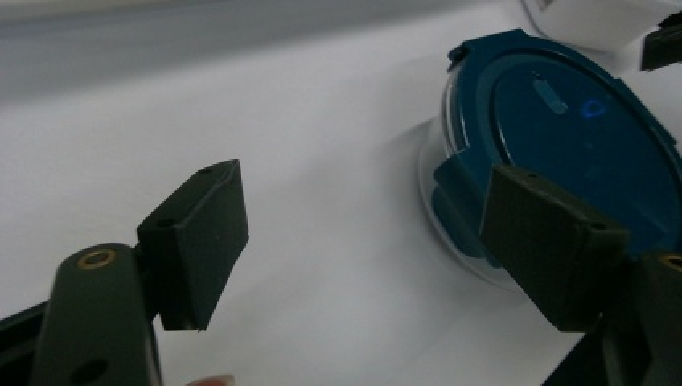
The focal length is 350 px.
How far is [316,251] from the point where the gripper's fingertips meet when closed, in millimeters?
82

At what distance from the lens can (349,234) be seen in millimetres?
190

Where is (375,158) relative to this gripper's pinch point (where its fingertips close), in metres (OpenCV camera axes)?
(0.017, -0.017, 0.110)

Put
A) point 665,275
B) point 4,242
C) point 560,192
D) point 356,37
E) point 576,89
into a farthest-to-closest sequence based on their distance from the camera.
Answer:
point 356,37 → point 576,89 → point 4,242 → point 560,192 → point 665,275

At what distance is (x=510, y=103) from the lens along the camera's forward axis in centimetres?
16.6

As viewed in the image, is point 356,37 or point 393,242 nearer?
point 393,242

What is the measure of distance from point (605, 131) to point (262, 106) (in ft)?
0.615

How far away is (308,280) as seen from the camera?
172 millimetres

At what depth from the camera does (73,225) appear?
0.492 feet

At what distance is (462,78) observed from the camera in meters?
0.165

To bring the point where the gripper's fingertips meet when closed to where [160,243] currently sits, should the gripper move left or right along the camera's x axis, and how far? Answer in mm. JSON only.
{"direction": "left", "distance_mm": 42}

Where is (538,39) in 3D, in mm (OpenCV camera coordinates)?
(113, -88, 198)

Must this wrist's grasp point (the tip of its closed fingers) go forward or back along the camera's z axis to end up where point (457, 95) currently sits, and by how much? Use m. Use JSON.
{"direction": "forward", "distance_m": 0.052}

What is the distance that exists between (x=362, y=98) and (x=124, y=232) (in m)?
0.159

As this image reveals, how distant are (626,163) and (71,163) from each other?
0.270m

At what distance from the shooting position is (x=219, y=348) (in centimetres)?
14.8

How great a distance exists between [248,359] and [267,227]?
0.200 ft

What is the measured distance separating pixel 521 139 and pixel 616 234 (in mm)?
97

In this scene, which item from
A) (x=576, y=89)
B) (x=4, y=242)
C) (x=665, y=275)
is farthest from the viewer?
(x=576, y=89)

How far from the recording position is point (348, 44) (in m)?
0.253

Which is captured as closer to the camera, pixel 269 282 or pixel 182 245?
pixel 182 245

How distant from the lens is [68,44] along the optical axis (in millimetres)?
184

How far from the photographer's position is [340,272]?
180 mm

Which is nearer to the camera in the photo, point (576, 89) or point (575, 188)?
point (575, 188)

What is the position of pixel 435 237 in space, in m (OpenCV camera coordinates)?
(0.056, 0.026, 0.207)

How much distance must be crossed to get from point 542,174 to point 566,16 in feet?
0.812

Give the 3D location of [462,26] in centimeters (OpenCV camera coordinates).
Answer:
(10.7, -14.8, 30.8)
